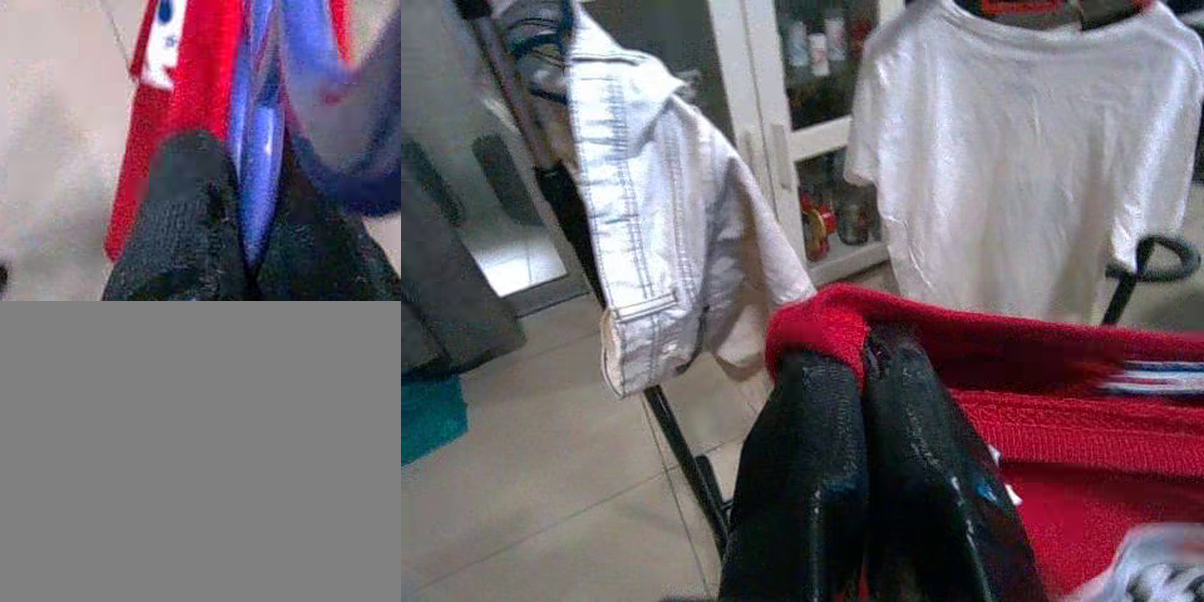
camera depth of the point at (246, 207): 7 centimeters
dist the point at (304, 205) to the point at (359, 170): 1 centimeter
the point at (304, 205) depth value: 7 centimeters
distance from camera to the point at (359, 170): 6 centimeters
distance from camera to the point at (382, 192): 6 centimeters
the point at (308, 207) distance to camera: 7 centimeters
